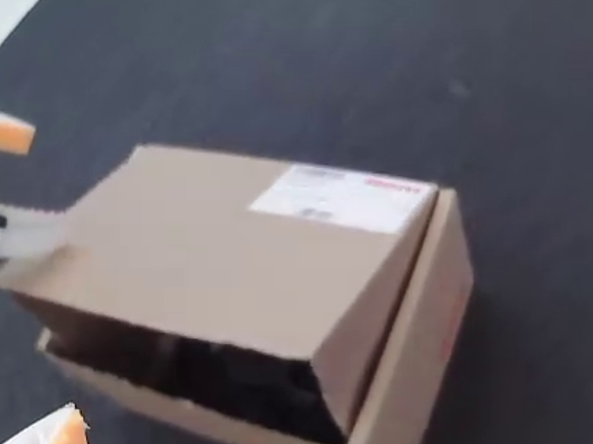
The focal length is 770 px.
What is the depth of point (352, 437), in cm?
29.6
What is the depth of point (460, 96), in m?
0.463
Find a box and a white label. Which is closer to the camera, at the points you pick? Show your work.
Box: pixel (264, 305), depth ≈ 29.0 cm
White label: pixel (365, 201), depth ≈ 33.1 cm
Compare the depths: 29.0 < 33.1
Answer: box
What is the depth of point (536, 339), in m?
0.382
